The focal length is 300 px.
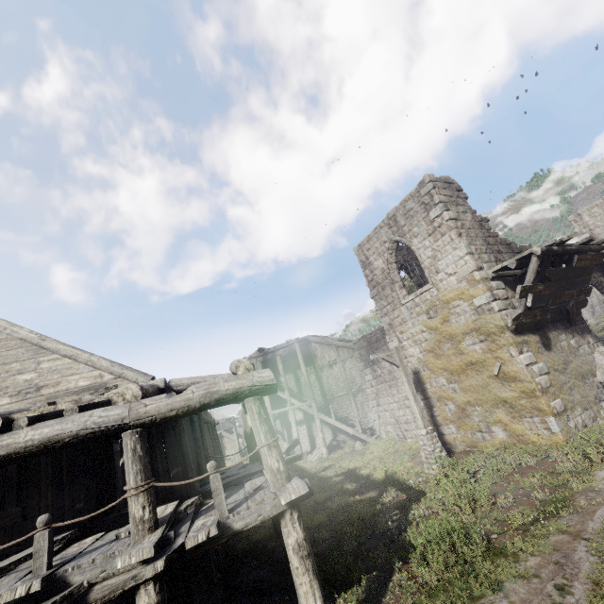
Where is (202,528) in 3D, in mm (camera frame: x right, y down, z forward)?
(-1686, 3827, 5113)

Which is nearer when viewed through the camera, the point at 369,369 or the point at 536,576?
the point at 536,576

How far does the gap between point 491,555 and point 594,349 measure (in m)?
11.3

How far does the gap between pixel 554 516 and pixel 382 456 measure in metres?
12.0

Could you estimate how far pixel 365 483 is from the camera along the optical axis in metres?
14.4

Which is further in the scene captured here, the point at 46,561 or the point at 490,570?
the point at 490,570

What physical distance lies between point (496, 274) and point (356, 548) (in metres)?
10.8

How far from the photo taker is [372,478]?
48.1 feet

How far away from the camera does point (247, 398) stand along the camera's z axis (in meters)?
6.48

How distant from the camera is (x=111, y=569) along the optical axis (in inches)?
185

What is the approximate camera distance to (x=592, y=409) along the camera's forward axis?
11.1 m

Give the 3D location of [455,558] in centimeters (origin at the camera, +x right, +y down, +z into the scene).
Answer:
(312, 521, 614)

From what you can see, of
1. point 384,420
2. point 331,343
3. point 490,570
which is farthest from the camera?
point 331,343

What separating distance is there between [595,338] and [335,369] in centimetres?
1791

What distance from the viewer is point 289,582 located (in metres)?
7.70

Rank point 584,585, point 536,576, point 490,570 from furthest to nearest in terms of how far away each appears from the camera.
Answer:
1. point 490,570
2. point 536,576
3. point 584,585

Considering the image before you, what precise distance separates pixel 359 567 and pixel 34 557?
6610 mm

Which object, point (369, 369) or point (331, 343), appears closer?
point (369, 369)

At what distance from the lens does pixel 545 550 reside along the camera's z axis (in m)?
5.48

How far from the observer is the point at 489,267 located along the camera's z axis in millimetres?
12273

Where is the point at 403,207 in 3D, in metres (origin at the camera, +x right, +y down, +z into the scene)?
(4.90, -4.58, 14.59)

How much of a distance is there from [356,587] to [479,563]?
291 centimetres

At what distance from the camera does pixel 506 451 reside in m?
10.9
